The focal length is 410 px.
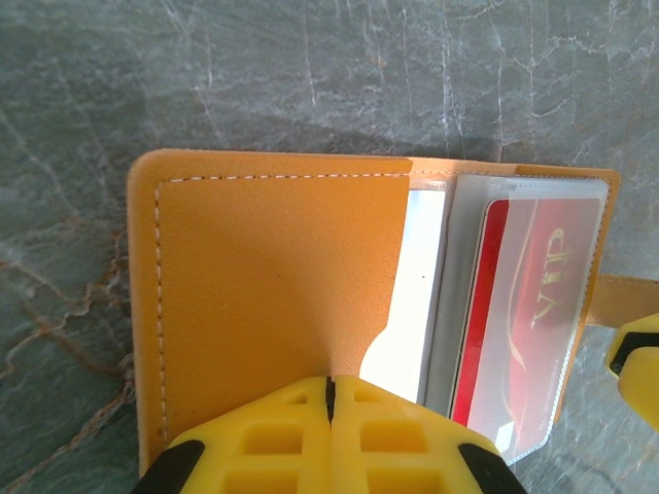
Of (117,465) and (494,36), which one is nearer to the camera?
(117,465)

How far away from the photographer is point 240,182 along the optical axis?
67 millimetres

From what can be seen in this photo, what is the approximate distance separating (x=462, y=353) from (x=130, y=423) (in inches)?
3.05

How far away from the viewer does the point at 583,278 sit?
0.130m

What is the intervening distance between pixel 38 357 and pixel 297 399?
0.148ft

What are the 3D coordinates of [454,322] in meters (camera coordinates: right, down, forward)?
(0.033, 0.019, 0.103)

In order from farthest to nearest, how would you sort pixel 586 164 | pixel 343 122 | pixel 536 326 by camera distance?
1. pixel 586 164
2. pixel 536 326
3. pixel 343 122

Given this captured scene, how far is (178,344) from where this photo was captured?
0.224 feet

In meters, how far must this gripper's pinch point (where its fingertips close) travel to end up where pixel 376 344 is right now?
0.017

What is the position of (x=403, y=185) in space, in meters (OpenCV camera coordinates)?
(0.017, -0.014, 0.088)

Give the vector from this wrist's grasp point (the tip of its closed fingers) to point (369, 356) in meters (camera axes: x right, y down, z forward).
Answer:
(0.010, -0.008, 0.004)

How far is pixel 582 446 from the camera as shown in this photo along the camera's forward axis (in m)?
0.213

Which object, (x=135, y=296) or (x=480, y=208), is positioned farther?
(x=480, y=208)

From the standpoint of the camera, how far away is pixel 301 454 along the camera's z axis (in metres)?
0.061

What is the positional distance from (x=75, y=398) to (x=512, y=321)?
0.105 m

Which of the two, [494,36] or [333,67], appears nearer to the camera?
[333,67]

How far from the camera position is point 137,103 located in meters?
0.062

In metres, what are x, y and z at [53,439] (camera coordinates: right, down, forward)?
(-0.046, 0.032, 0.068)

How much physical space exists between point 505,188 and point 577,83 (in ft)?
0.199

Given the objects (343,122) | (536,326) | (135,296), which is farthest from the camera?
(536,326)

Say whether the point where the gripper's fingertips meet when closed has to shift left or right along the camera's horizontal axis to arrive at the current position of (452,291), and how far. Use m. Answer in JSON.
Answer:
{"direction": "right", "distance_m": 0.031}

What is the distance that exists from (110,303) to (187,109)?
0.114 feet

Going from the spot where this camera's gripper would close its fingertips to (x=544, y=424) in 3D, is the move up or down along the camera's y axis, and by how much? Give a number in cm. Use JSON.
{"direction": "down", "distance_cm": 2.6}

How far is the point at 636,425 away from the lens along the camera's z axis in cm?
26.0

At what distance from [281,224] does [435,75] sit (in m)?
0.053

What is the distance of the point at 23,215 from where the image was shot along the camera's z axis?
0.058 meters

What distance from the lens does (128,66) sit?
60mm
